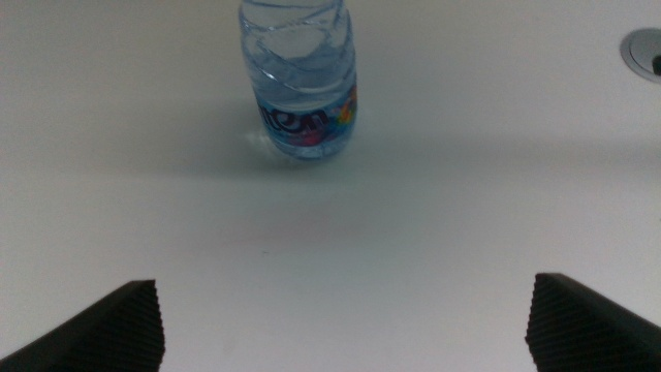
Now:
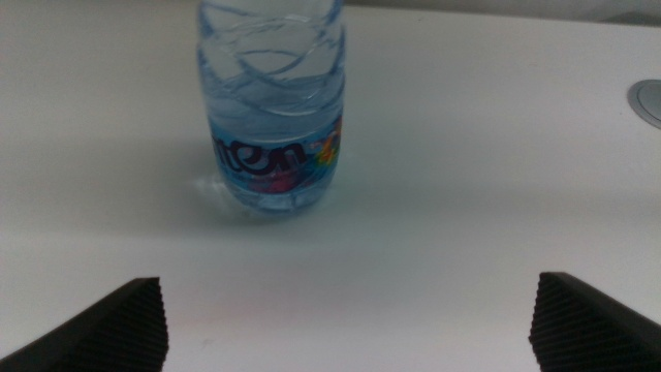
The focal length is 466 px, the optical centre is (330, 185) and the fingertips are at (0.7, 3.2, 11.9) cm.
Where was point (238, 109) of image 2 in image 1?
[275, 86]
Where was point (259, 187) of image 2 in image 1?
[295, 142]
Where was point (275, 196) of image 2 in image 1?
[307, 148]
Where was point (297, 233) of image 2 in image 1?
[326, 175]
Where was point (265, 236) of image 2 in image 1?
[302, 177]
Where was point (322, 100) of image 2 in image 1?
[338, 77]
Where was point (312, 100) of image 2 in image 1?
[329, 78]
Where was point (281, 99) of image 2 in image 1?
[305, 79]
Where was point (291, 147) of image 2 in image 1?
[316, 113]
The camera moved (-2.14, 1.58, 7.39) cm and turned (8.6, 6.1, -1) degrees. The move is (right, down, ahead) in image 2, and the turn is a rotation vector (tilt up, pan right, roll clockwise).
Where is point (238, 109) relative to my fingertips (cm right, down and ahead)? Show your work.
Same point in image 1: (275, 86)
Lens distortion: small
Without the rotation = (275, 86) rotated by (-8.6, -6.1, 1) degrees = (227, 155)
Shift in y = 155 - 109 = 46 px
Pixels from centre = 155 - 185 = -30 px
Depth = (focal length × move down - pixels from centre × move ahead) / shift = (466 × 1.58 - (-30) × 7.39) / 46 = (736.28 - (-221.7)) / 46 = 957.98 / 46 = 20.8 cm
Right of the camera = (x - centre x) × depth / focal length = (238 - 330) × 20.8 / 466 = -4.1 cm
Down from the camera = (y - centre y) × depth / focal length = (109 - 185) × 20.8 / 466 = -3.4 cm
Offset = (right, down, depth) - fingertips = (-4.1, -3.4, 20.8) - (0.7, 3.2, 11.9) = (-4.8, -6.6, 8.9) cm
Between the fingers? no
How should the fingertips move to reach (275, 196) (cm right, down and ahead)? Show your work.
Same point in image 1: (307, 148)
Lens distortion: small
Without the rotation = (307, 148) rotated by (-8.6, -6.1, 1) degrees = (257, 217)
Shift in y = 217 - 196 = 21 px
Pixels from centre = 217 - 185 = 32 px
Depth = (focal length × move down - pixels from centre × move ahead) / shift = (466 × 1.58 - 32 × 7.39) / 21 = (736.28 - 236.48) / 21 = 499.8 / 21 = 23.8 cm
Right of the camera = (x - centre x) × depth / focal length = (275 - 330) × 23.8 / 466 = -2.8 cm
Down from the camera = (y - centre y) × depth / focal length = (196 - 185) × 23.8 / 466 = 0.6 cm
Offset = (right, down, depth) - fingertips = (-2.8, 0.6, 23.8) - (0.7, 3.2, 11.9) = (-3.5, -2.6, 11.9) cm
Between the fingers? no
